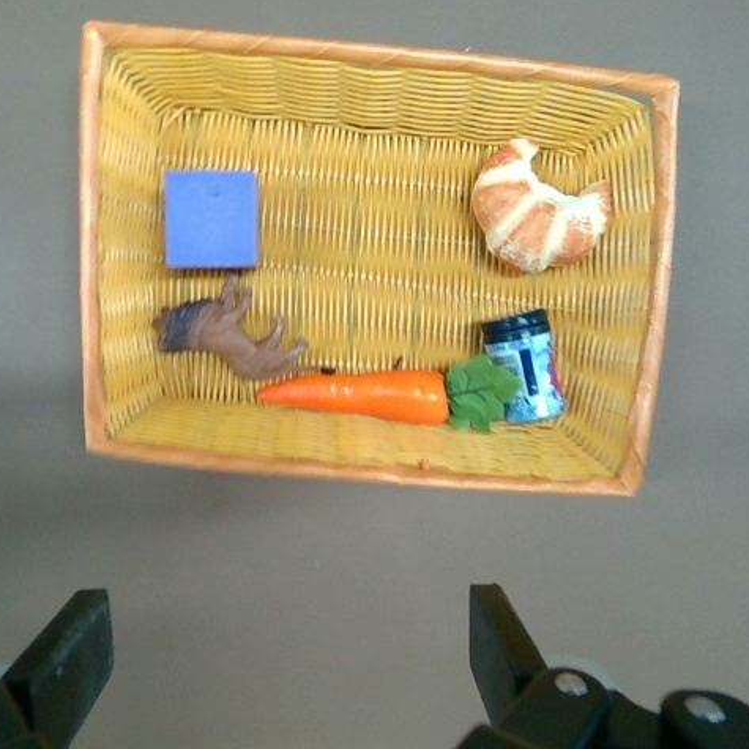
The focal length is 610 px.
Query: Not the length, the width: how wide is the basket? I need it in m. Tell me briefly.
Result: Side to side, the width of the basket is about 0.393 m.
